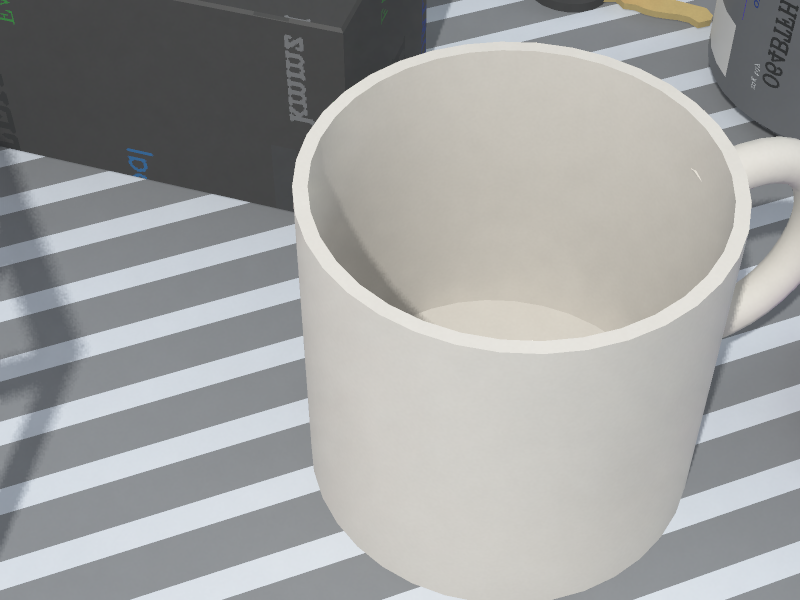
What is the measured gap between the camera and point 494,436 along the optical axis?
0.267 m

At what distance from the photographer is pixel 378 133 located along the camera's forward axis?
310 mm

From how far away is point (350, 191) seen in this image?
31.3cm

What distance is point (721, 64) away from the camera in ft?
1.368

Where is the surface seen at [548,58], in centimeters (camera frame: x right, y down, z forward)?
(3.2, -5.2, 30.8)

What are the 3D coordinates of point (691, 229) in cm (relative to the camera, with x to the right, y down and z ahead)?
(6.3, -1.5, 30.8)

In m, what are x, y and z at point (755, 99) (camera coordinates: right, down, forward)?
(0.101, -0.057, 0.406)

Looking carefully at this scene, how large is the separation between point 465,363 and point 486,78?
0.084 metres

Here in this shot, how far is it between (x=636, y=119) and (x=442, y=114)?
0.043 meters

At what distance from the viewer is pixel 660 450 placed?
11.31 inches

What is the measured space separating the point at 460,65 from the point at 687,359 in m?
0.084

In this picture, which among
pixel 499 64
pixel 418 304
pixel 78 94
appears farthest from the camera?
pixel 78 94

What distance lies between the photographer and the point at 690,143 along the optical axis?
11.70 inches

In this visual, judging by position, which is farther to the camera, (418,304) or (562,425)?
(418,304)

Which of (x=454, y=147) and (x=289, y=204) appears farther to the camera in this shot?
(x=289, y=204)

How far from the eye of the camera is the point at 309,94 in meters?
0.359

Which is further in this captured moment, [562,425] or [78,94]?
[78,94]

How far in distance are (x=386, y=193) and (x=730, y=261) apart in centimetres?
9.0

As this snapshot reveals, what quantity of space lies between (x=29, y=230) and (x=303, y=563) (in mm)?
132

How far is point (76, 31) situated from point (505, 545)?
176mm

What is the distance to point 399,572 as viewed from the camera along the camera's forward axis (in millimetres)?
314

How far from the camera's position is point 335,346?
0.276 m

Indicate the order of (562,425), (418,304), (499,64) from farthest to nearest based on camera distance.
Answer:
(418,304) > (499,64) > (562,425)
